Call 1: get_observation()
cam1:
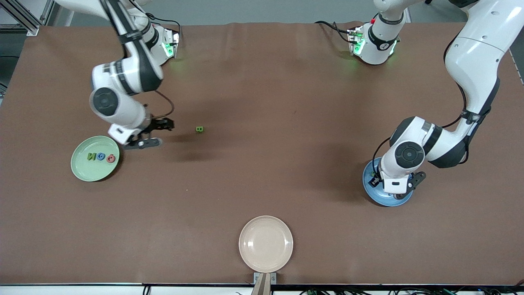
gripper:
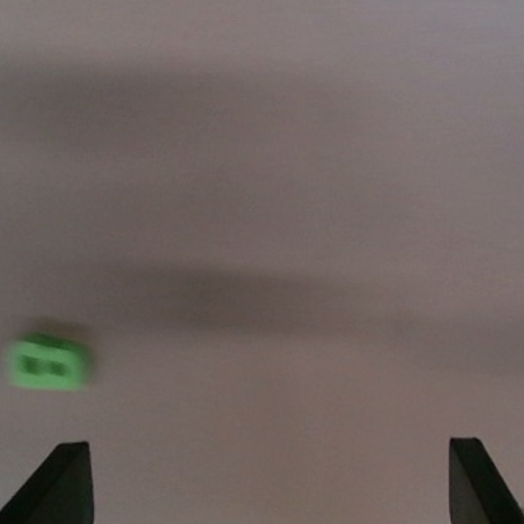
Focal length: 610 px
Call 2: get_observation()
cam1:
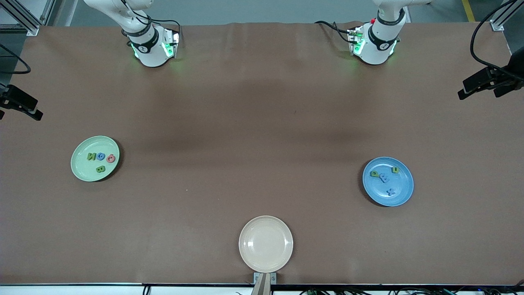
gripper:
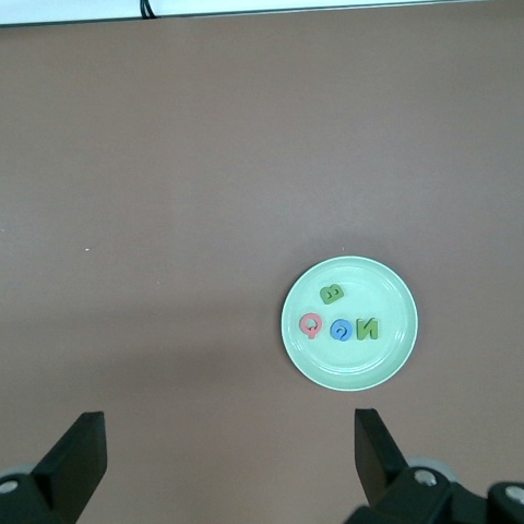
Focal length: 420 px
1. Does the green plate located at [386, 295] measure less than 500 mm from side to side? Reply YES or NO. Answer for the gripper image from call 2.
YES.
